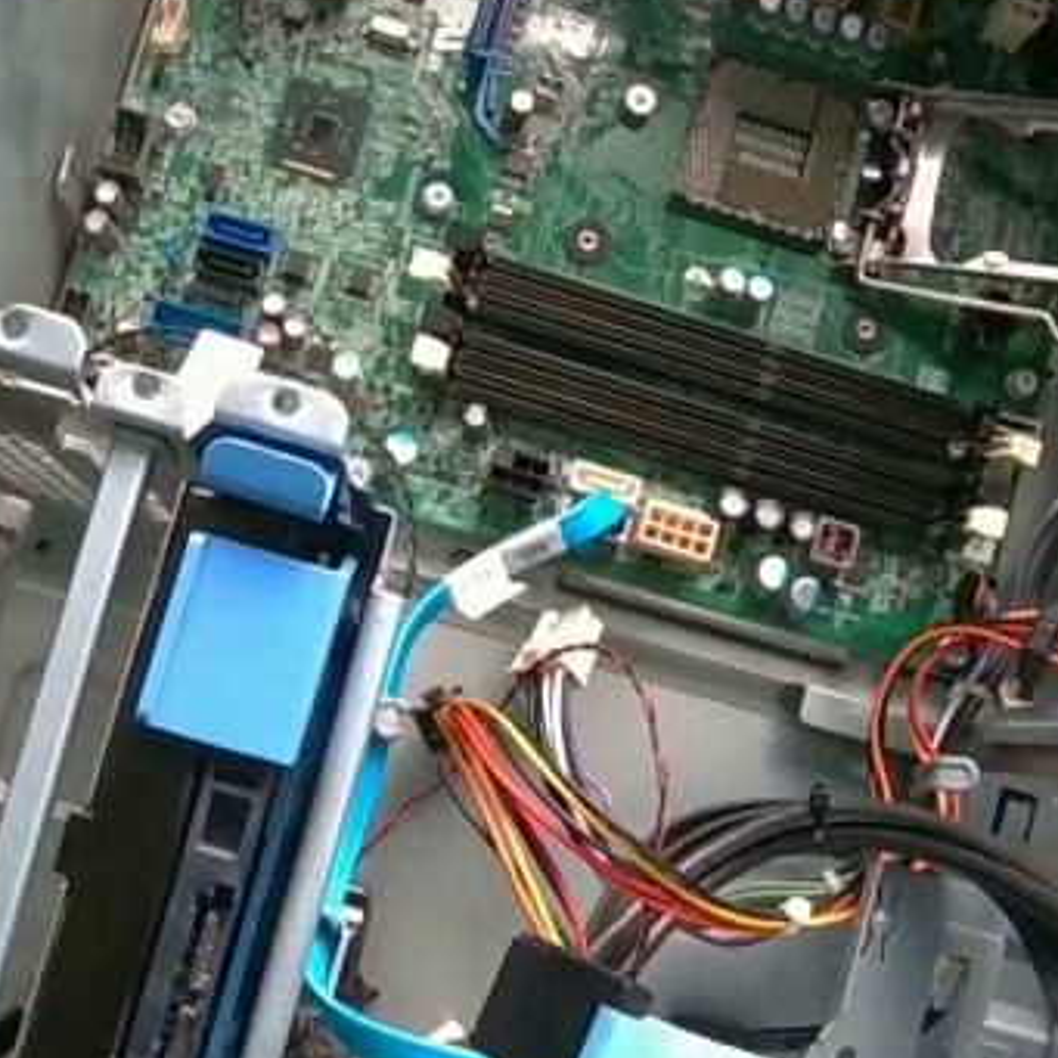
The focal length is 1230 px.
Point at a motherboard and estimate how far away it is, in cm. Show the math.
Position in the image: (529, 175)
Edge pixels: (145, 46), (1055, 303)
Size in the image = sqrt((1055 - 145)^2 + (303 - 46)^2) = 946 px
Actual size ≈ 23.9 cm
Distance = focal length * actual size / size in the image = 1230 * 23.9 / 946 = 31.1 cm
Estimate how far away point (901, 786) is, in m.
0.31
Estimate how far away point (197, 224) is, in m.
0.30
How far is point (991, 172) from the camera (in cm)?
31.8
